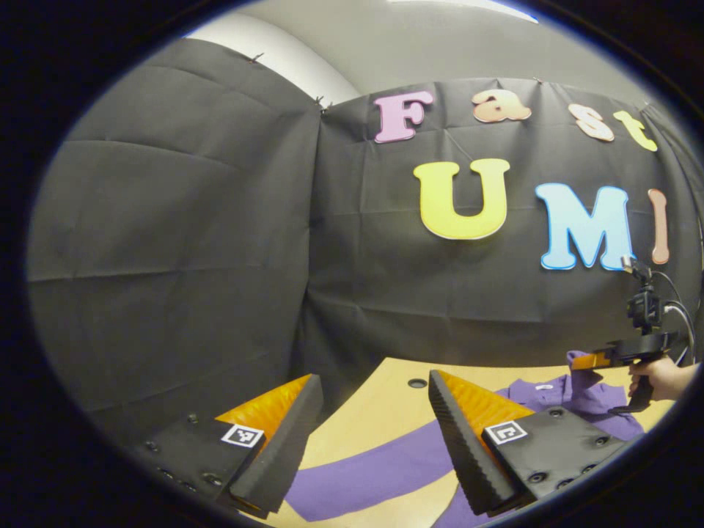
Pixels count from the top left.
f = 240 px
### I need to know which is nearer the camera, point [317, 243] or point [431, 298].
point [431, 298]

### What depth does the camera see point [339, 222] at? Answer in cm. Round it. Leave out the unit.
103

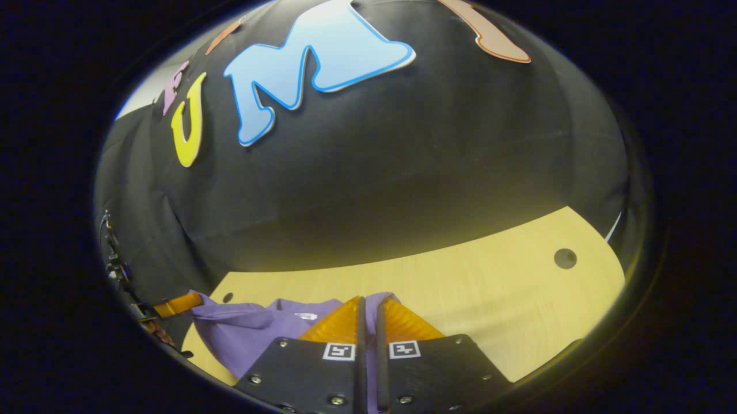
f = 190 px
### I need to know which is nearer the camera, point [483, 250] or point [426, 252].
point [483, 250]

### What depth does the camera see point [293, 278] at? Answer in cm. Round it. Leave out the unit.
41

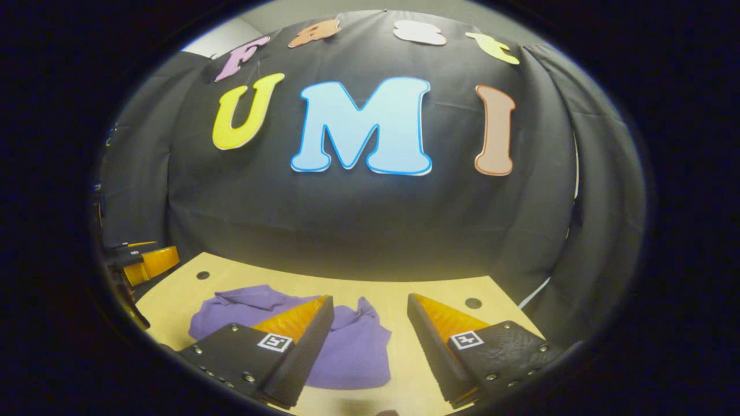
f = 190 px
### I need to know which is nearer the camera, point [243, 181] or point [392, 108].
point [392, 108]

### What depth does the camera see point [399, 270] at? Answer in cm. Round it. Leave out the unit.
51

